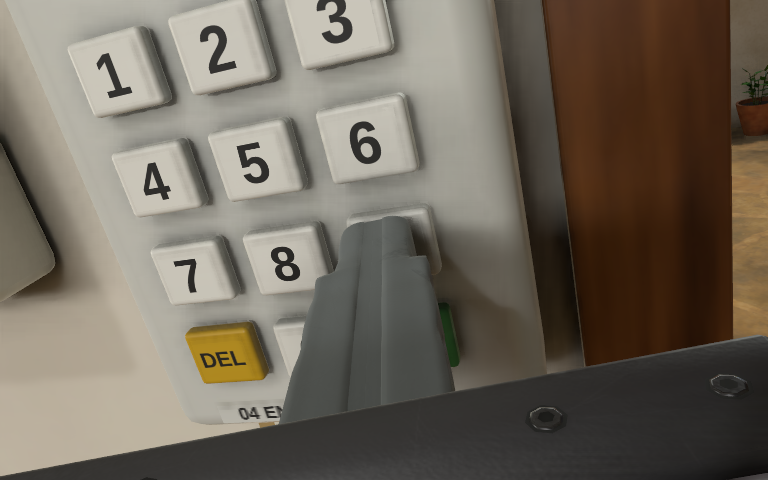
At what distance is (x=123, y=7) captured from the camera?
179 millimetres

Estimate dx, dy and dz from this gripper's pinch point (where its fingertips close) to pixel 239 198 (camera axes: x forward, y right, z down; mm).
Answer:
(3, -47, -18)

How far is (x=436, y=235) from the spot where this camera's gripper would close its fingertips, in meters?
0.019

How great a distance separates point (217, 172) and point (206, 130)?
0.015m

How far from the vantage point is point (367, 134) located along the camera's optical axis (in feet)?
0.559

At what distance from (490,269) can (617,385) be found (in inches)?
4.74

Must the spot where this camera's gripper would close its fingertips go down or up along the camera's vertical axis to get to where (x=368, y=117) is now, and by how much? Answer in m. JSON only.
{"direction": "up", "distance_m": 0.041}

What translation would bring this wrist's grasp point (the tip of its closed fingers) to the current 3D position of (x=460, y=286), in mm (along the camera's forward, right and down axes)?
(8, 27, 11)

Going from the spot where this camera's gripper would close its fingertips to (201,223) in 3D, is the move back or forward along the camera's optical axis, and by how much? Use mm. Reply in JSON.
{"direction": "forward", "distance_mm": 19}

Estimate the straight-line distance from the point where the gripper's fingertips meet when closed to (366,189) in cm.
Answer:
2.2

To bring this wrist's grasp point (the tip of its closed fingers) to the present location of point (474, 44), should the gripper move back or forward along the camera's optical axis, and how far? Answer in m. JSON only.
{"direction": "back", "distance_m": 0.022}

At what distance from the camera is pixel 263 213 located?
19.8 centimetres

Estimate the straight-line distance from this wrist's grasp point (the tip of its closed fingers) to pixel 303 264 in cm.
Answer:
2.8

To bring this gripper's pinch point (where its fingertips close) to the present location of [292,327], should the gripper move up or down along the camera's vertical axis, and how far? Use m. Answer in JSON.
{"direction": "down", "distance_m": 0.027}

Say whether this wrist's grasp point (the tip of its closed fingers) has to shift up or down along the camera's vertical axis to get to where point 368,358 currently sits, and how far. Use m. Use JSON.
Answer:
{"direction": "down", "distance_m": 0.018}

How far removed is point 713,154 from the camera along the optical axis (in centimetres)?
19.2

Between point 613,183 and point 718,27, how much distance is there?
2.26 inches

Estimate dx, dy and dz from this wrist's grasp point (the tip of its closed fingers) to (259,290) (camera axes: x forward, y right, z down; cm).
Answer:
(2.6, -4.6, 1.4)

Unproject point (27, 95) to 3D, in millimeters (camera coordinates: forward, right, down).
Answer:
(256, -161, -65)

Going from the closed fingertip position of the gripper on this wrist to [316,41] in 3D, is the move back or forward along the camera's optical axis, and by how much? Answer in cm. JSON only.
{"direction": "back", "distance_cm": 2.3}
